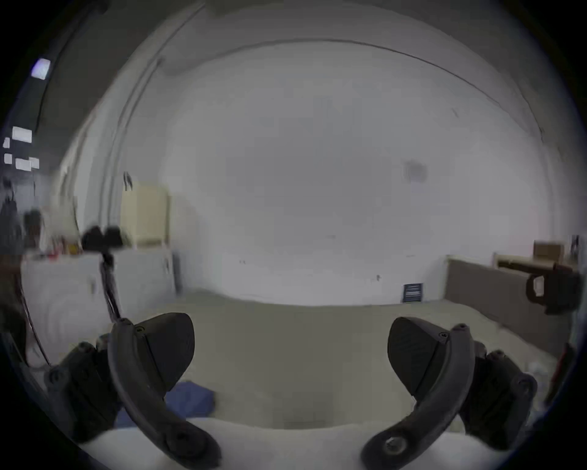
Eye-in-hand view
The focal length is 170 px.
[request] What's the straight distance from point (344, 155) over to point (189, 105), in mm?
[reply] 1769
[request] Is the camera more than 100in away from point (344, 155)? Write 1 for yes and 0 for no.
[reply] 0
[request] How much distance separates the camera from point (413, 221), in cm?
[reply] 104.5
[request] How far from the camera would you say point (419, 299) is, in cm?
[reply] 102.9
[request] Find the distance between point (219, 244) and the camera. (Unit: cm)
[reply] 126.4
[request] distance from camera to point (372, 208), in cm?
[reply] 109.2
